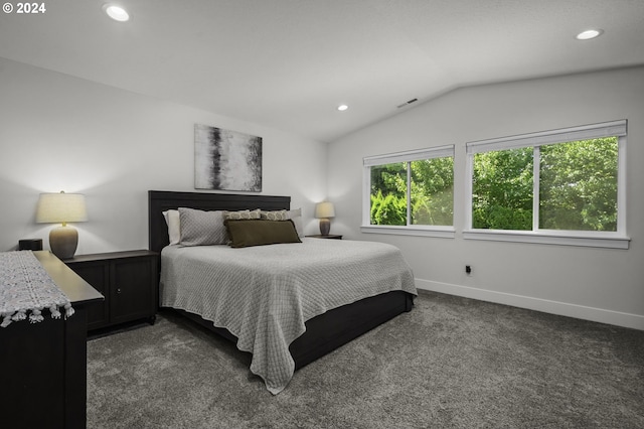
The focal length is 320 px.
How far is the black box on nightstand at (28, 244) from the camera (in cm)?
249.2
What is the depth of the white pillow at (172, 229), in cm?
324.2
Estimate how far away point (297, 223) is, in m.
4.03
